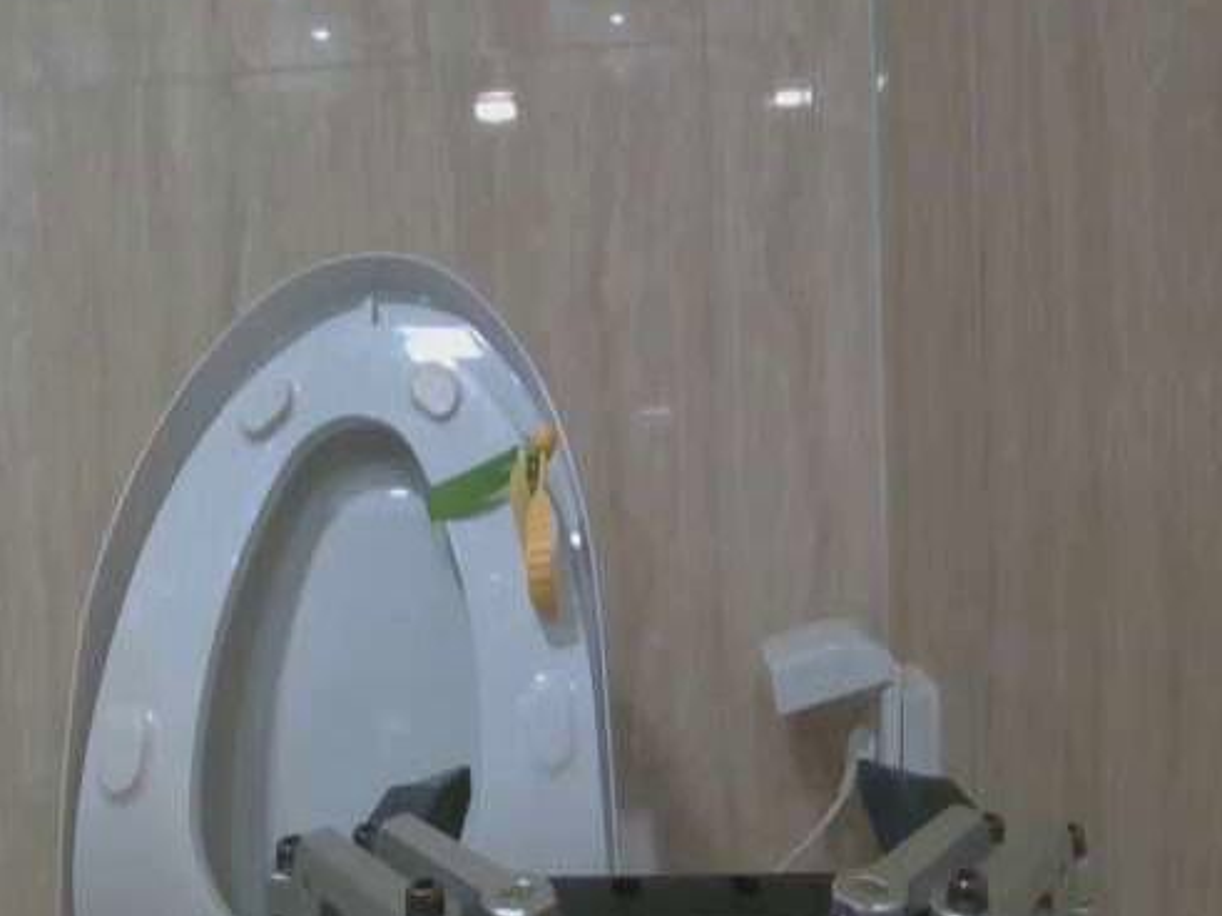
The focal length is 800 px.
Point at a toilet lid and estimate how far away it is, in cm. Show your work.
Pixel: (299, 648)
Endpoints: (73, 679), (602, 644)
Size in pixels = √((602 - 73)² + (679 - 644)²) = 530 px
Physical size ≈ 38.2 cm
Distance from the camera = focal length × physical size / size in pixels = 800 × 38.2 / 530 = 57.7 cm
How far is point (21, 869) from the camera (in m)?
0.89
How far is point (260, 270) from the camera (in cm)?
88.8
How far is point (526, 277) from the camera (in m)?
0.89
